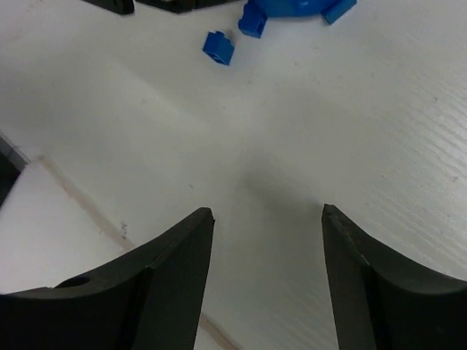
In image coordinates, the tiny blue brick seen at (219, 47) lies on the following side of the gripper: left.
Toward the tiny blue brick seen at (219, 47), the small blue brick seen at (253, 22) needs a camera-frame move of 0.016 m left, 0.013 m down and 0.002 m back.
